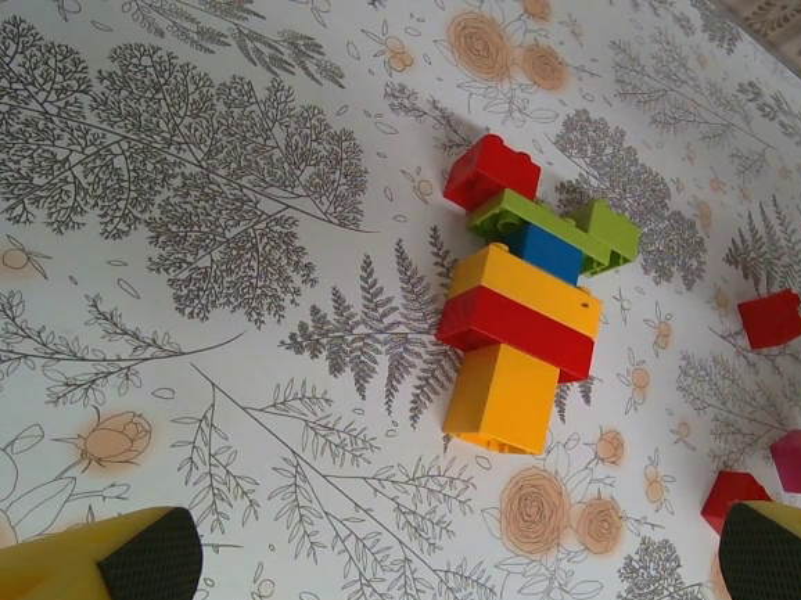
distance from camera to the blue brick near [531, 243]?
~23.8 centimeters
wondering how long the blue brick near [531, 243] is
~3.4 centimeters
